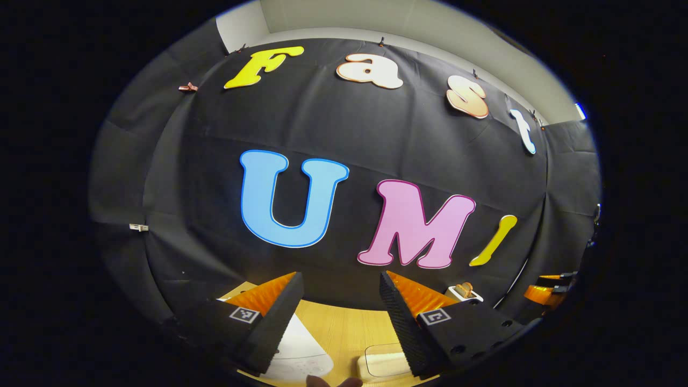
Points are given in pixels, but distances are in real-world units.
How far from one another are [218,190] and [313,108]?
0.43 metres

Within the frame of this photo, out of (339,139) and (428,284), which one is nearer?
(339,139)

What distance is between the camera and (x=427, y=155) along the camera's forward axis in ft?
1.46

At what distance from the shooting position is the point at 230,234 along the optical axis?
19.60 inches

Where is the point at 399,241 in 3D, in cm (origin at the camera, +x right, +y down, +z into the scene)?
(16.6, 14.7, 47.7)

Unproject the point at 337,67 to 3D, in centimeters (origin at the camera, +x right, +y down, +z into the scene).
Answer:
(-1.9, -52.0, 44.4)

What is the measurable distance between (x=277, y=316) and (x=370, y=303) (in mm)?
659

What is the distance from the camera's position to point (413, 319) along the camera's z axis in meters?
0.06

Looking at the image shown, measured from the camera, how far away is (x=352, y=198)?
467mm

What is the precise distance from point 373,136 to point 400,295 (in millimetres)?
450

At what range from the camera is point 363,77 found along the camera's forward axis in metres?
0.45

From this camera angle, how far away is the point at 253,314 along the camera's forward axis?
58 mm

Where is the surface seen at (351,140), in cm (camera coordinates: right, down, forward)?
(2.4, -17.9, 45.3)

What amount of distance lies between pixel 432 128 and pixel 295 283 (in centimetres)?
55.0

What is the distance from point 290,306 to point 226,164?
0.55 metres

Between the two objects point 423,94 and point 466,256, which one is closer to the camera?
point 423,94

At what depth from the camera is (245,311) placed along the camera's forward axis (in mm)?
59

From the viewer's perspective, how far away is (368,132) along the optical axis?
45.1cm

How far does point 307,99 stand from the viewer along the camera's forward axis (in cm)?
44.8

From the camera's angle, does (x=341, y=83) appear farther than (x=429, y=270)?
No

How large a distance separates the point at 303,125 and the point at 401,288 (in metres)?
0.50
